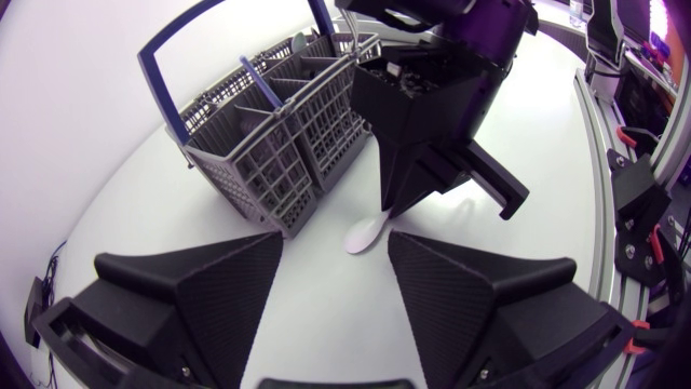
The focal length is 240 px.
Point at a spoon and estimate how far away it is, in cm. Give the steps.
Position in the image: (366, 231)
Edges: (346, 251), (387, 210)
Size in the image = √((387 − 346)² + (251 − 210)²) = 58 px
Real size ≈ 5.5 cm
Distance = focal length × real size ÷ size in the image = 240 × 5.5 ÷ 58 = 22.8 cm
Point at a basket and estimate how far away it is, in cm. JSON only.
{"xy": [275, 130], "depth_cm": 16.9}
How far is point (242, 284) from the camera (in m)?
0.07
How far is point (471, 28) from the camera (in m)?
0.10
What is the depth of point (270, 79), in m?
0.23
